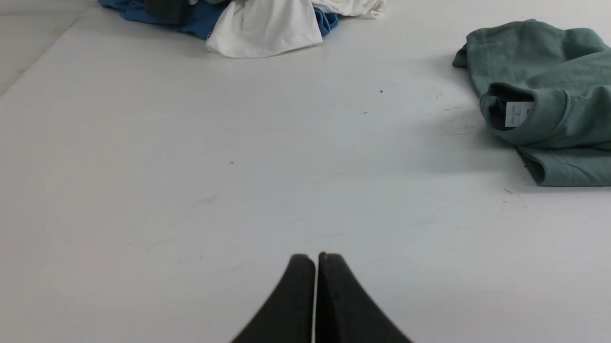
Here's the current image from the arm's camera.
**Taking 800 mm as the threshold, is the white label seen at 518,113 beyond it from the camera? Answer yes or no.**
No.

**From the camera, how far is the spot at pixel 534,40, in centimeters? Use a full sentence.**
The spot at pixel 534,40 sits 46.1 cm from the camera.

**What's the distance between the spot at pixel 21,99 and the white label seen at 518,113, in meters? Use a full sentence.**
The distance of the spot at pixel 21,99 from the white label seen at 518,113 is about 0.487 m.

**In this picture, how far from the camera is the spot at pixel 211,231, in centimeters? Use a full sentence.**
The spot at pixel 211,231 has a depth from the camera of 30.8 cm.

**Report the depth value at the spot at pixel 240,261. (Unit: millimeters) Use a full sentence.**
In this image, the depth of the spot at pixel 240,261 is roughly 287 mm.

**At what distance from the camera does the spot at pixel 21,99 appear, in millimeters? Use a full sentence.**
Relative to the camera, the spot at pixel 21,99 sits at a depth of 462 mm.

